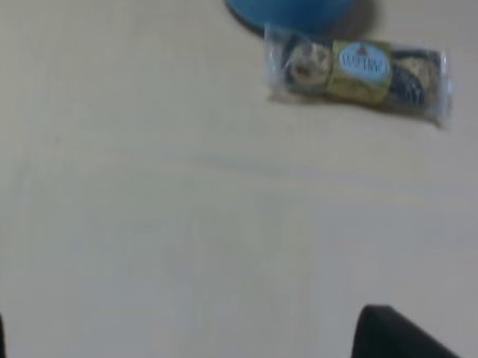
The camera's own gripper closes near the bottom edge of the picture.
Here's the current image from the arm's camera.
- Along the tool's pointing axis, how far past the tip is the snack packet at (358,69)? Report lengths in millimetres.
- about 312 millimeters
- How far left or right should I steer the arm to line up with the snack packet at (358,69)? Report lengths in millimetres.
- 127 millimeters right
